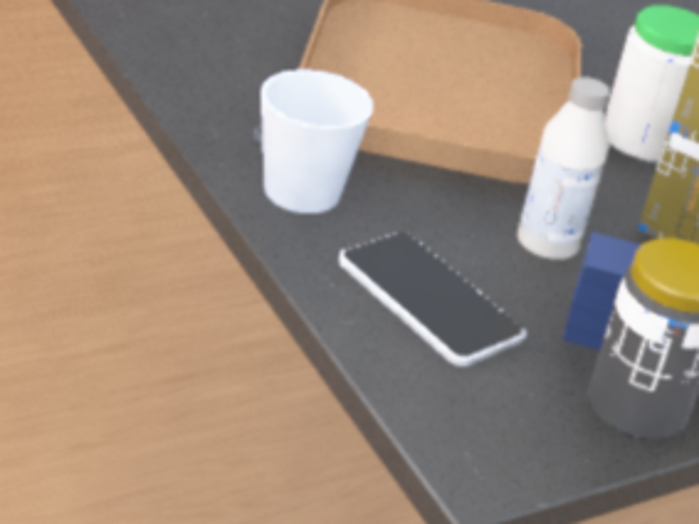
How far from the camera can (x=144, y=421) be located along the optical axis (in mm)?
2072

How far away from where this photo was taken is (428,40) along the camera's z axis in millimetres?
1549

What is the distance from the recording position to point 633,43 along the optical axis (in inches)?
54.23

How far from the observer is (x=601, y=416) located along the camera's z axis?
3.618ft

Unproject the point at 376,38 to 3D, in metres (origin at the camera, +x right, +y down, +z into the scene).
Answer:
(0.028, -0.226, 1.536)

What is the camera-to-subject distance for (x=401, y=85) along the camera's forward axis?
4.806 feet

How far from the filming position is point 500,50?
1.56 m

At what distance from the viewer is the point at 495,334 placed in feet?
3.81

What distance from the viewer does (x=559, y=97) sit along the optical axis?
149.4cm

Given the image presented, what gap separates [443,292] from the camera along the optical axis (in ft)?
3.92
